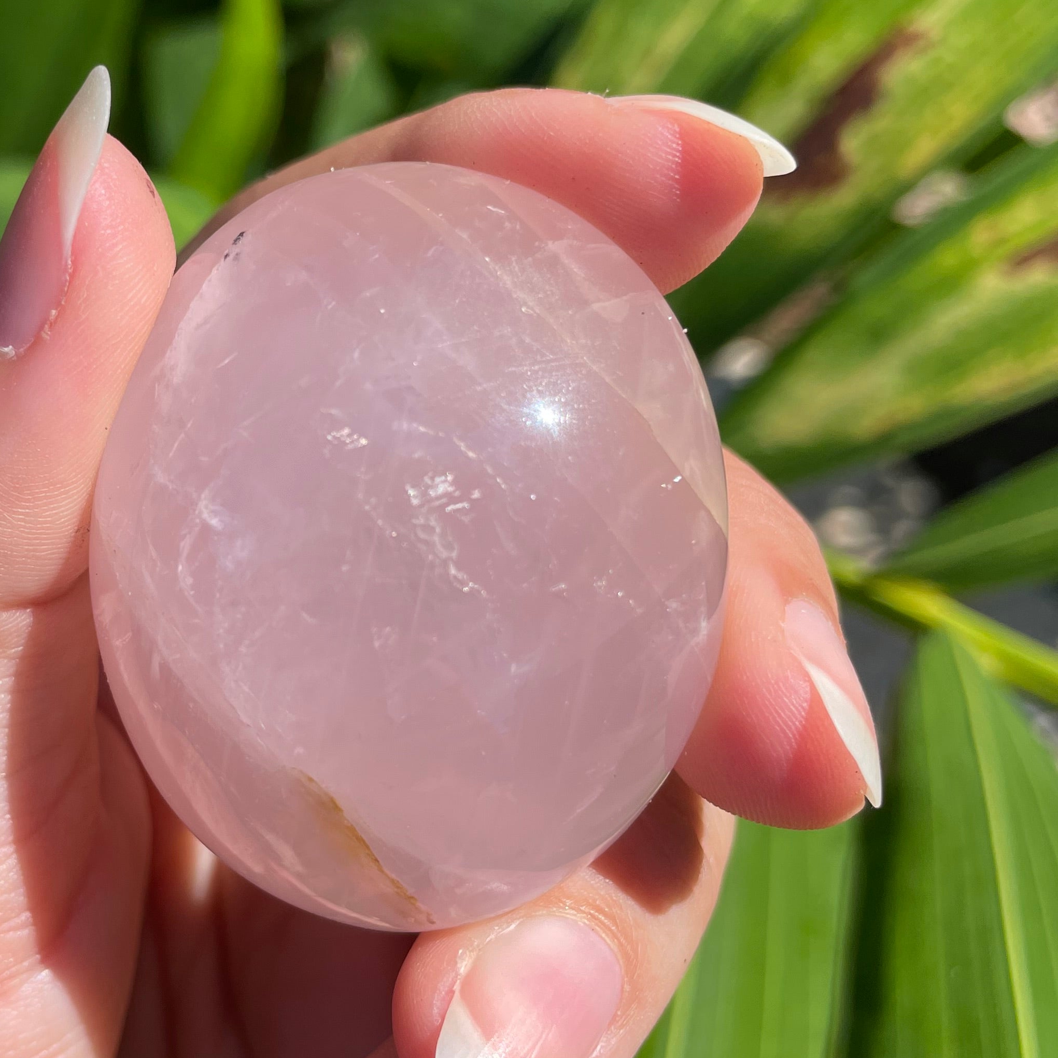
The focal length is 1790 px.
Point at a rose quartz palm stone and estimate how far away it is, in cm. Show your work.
Location: (411, 547)
Edges: (398, 923), (423, 164)
Size in pixels = √((423 - 398)² + (923 - 164)²) = 759 px
Actual size ≈ 5.8 cm
Distance from the camera = focal length × actual size / size in pixels = 1790 × 5.8 / 759 = 13.7 cm
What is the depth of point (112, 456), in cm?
14.2
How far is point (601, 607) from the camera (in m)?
0.136
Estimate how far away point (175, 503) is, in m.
0.136
